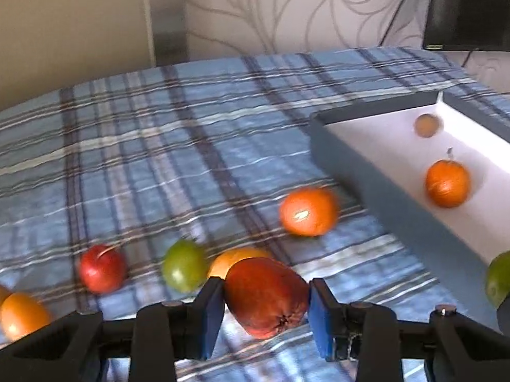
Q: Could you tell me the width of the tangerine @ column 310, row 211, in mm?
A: 40
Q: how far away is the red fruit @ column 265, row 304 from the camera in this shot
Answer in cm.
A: 13.2
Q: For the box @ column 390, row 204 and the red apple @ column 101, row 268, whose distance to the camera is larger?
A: box
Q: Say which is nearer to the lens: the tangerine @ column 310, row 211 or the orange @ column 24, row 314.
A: orange
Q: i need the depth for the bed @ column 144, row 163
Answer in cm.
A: 33.4
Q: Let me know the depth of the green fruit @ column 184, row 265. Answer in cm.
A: 22.2
